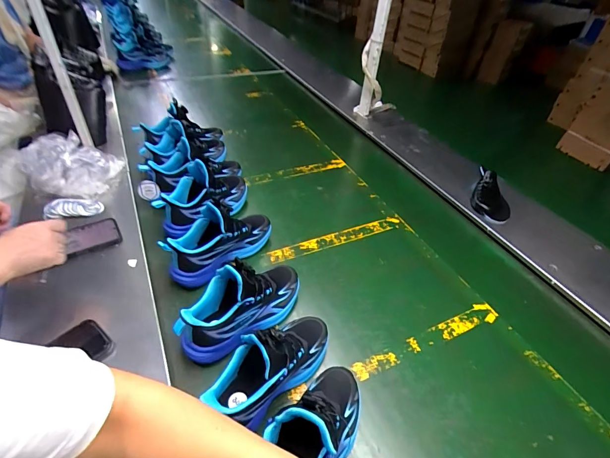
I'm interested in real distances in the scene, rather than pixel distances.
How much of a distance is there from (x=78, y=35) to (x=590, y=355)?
1745 mm

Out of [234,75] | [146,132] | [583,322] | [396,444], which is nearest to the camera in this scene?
[396,444]

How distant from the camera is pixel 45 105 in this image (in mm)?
940

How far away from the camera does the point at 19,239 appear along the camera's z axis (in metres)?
0.51

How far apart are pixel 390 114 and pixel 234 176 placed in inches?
30.66

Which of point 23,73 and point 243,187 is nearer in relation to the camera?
point 243,187

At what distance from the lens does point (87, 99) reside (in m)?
0.92

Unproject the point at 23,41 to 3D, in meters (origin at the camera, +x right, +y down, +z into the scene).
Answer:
(-0.884, -0.588, 1.066)

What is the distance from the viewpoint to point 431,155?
1113 millimetres

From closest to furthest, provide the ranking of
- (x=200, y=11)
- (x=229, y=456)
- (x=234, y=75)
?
(x=229, y=456) < (x=234, y=75) < (x=200, y=11)

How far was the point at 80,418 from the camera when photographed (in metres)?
0.25

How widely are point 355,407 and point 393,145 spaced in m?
0.86

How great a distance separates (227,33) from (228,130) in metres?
1.10

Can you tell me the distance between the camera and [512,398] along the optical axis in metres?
0.56

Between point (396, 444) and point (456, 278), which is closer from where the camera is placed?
point (396, 444)

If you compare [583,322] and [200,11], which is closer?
[583,322]

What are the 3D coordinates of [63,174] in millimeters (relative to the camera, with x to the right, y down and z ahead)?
(-578, -130, 811)

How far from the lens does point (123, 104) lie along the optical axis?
52.15 inches

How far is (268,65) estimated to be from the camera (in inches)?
68.03

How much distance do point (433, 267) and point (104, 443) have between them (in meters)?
0.67

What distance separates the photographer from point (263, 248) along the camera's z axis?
77.5cm

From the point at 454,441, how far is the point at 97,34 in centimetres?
192.1

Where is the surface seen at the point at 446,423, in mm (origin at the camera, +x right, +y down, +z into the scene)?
(218, 300, 523)
